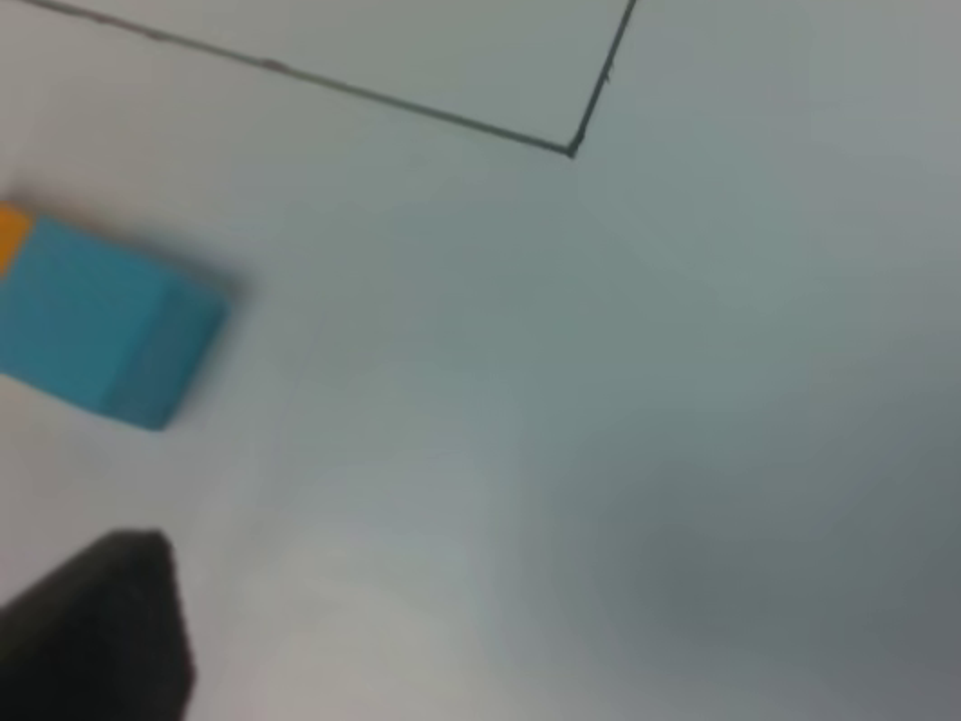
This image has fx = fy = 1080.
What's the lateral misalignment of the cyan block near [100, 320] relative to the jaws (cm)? left by 11.8 cm
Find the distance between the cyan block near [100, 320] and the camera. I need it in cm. 26.4 cm
